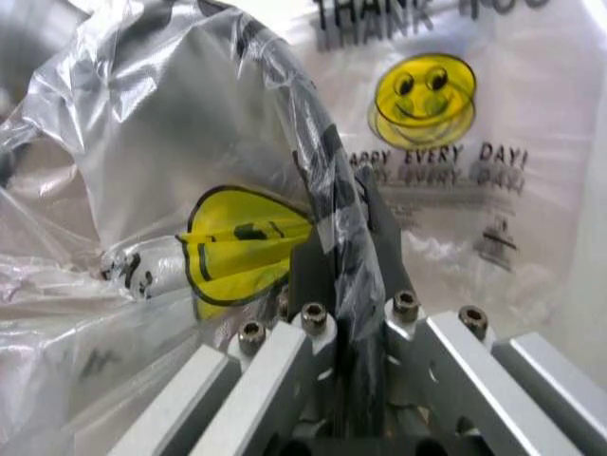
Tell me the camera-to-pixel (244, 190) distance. Close to 14.1 cm.
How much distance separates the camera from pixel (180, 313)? About 13.4 cm from the camera.
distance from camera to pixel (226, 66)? Maybe 12.3 cm.
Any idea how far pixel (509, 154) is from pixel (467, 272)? About 12.3 cm, straight-line.
